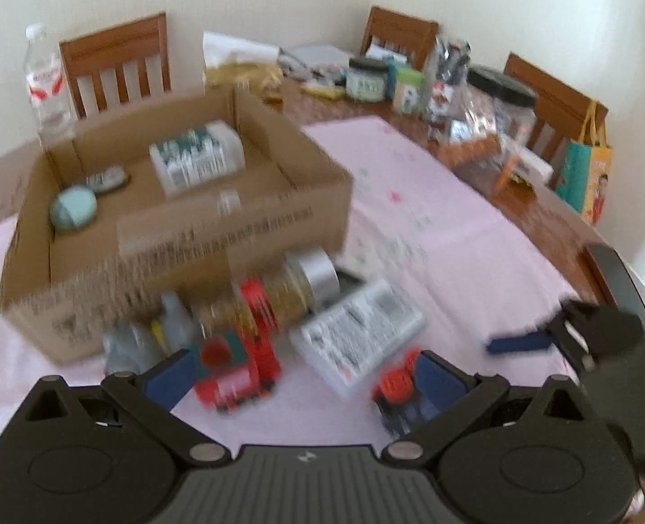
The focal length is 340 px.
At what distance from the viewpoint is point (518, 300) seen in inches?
10.68

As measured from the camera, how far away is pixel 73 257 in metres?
0.235

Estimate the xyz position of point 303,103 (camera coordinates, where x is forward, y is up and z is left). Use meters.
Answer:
(0.524, 0.269, 0.029)

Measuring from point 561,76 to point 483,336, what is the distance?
1.032m

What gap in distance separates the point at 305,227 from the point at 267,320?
0.070 m

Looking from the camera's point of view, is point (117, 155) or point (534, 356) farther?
point (117, 155)

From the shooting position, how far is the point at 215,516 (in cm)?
4.1

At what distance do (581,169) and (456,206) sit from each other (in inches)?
24.79

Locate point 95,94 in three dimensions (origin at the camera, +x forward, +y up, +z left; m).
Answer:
(0.866, 0.598, 0.781)

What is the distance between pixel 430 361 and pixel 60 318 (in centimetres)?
20.3

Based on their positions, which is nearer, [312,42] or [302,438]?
[302,438]

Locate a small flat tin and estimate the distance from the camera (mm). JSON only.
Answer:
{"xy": [107, 180], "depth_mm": 301}

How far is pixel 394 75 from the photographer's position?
522mm

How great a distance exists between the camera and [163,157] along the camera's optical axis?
0.275 meters

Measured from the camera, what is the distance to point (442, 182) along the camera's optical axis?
1.263ft

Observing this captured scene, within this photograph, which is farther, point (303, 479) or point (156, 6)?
point (156, 6)

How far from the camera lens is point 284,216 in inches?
8.34

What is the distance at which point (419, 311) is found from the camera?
231 millimetres
